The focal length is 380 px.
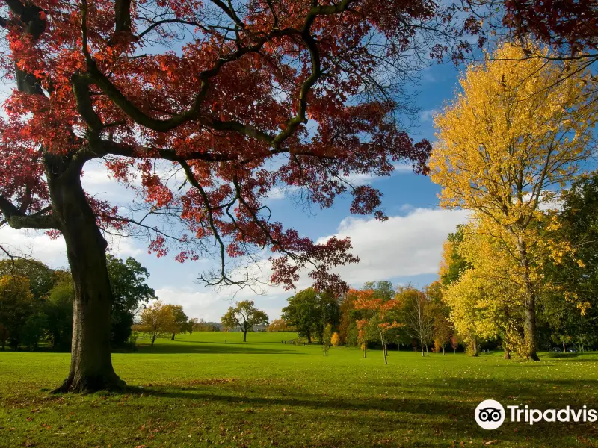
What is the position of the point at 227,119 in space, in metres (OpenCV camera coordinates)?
(-1.56, -2.28, 8.29)

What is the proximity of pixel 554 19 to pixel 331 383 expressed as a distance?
9699mm

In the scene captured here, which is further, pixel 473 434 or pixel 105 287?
pixel 105 287

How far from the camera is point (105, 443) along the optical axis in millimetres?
5349

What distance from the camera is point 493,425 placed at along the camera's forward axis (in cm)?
595

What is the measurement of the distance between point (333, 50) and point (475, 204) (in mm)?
13224

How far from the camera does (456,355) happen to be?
4331 cm

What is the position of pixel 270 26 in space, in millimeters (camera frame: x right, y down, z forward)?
(-512, -3629, 6944)

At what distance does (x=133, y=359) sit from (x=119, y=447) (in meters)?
24.1

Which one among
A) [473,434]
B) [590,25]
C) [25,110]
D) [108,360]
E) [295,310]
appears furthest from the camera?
[295,310]

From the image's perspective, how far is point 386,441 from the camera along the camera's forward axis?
5.16 meters

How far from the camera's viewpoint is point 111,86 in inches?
249

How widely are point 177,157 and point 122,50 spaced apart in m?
2.63

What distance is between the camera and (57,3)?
7007 mm

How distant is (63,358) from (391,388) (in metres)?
24.2

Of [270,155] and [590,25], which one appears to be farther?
[270,155]

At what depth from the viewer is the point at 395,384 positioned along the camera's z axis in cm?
1035

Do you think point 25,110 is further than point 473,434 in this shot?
Yes

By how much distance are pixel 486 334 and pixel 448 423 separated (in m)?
19.7

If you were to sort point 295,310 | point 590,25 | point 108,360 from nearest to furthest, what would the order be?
point 590,25 → point 108,360 → point 295,310

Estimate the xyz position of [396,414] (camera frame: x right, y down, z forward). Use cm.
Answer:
(174, 338, 669)

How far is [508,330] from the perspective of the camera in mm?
21190

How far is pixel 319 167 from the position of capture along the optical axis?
1083cm
